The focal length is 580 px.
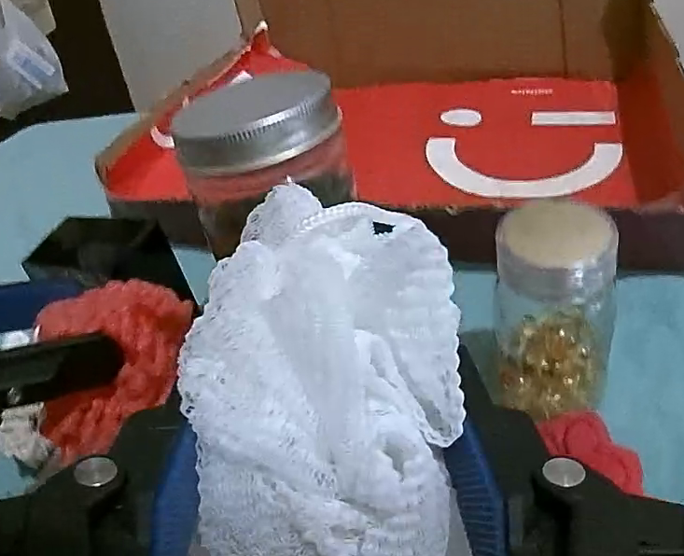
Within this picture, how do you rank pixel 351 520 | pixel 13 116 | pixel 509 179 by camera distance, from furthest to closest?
pixel 13 116
pixel 509 179
pixel 351 520

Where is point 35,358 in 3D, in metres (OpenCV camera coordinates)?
(-0.088, 0.025, 0.150)

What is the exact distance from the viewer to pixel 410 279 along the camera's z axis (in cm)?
11.2

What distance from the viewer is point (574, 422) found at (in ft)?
0.583

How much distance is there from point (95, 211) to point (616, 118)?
40.8cm

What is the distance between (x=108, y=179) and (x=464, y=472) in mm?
322

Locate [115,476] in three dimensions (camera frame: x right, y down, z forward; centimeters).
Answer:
(-3.3, 3.0, 7.7)

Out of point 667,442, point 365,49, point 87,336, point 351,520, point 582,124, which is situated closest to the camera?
point 351,520

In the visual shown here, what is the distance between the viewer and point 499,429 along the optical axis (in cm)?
9.2

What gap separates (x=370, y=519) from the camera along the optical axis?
94 millimetres

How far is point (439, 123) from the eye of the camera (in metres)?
0.420

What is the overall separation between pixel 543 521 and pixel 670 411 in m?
0.152

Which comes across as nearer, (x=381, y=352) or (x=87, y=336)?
(x=381, y=352)

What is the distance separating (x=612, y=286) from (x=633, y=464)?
57 millimetres

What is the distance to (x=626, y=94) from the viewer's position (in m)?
0.397

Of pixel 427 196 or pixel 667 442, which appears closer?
pixel 667 442

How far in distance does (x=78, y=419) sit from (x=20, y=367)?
0.028m

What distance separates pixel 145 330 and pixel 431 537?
0.115m

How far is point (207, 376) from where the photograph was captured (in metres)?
0.100

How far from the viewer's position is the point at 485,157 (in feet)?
1.199

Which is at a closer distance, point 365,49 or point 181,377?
point 181,377

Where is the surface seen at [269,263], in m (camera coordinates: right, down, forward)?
(-0.014, -0.003, 0.111)

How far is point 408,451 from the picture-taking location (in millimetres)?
95
